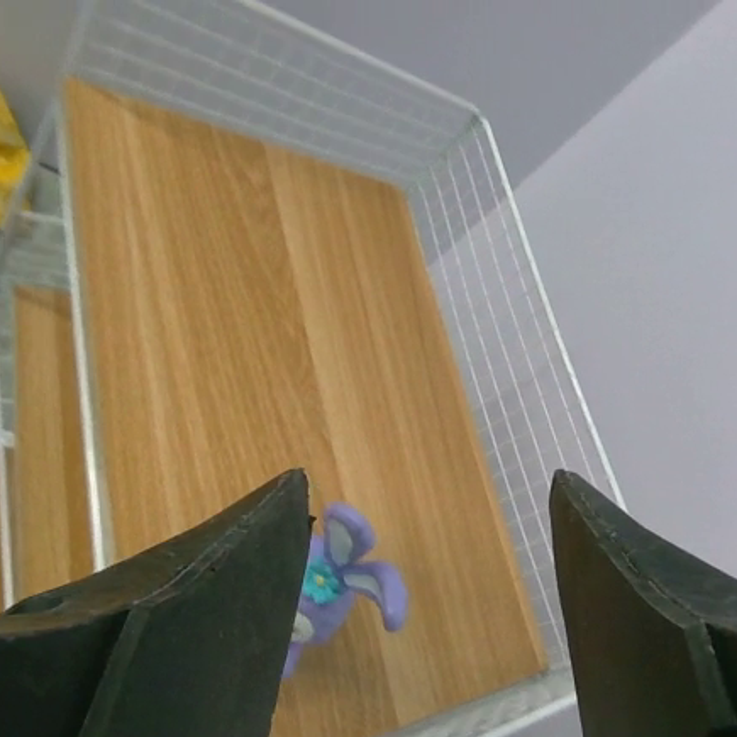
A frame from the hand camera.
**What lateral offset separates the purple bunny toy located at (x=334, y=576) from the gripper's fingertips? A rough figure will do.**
Approximately 3 cm left.

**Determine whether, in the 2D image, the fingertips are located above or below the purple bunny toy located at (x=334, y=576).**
The fingertips appear above the purple bunny toy located at (x=334, y=576) in the 2D image.

